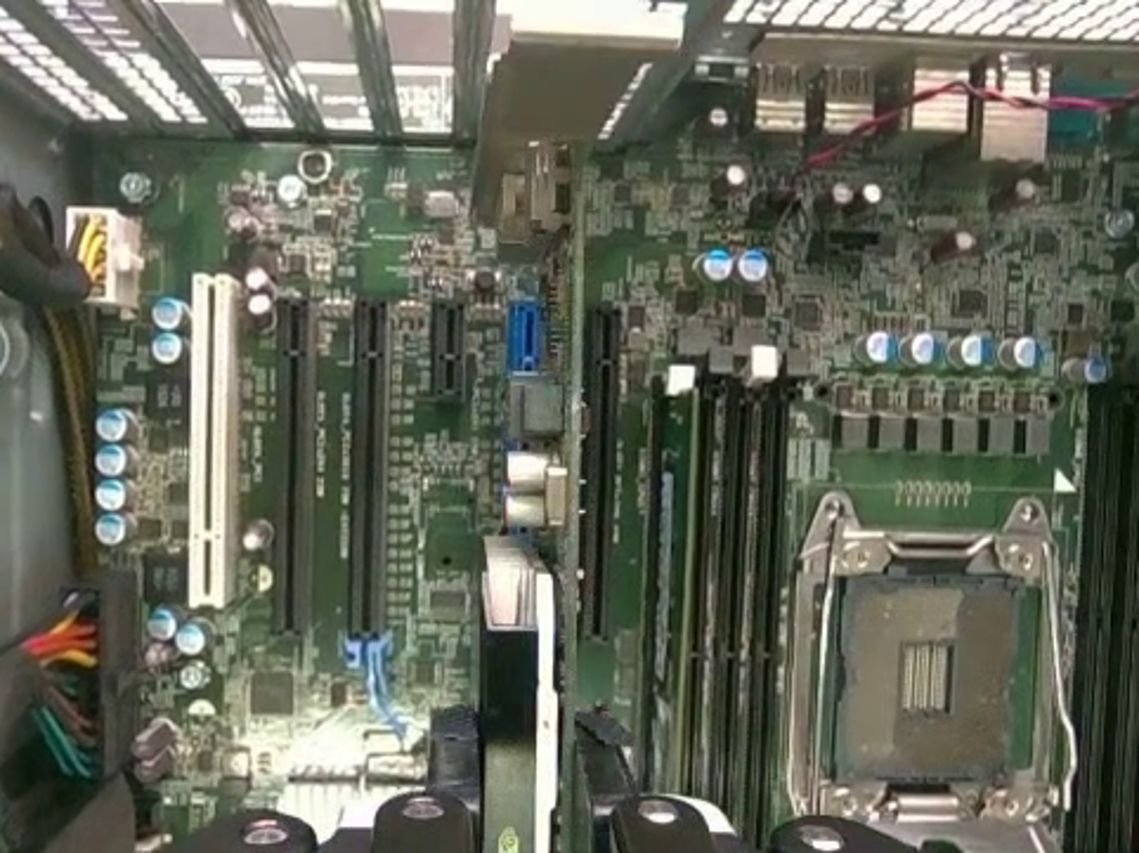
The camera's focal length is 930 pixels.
The real-world width of the bare silver processor socket located at 929,672 is close to 77 millimeters.
The direct distance between the gpu located at 516,743 and the short blue connector located at 521,334 works out to 138 millimeters.
The distance from the bare silver processor socket located at 929,672 to the motherboard located at 438,225 is 185 millimeters.
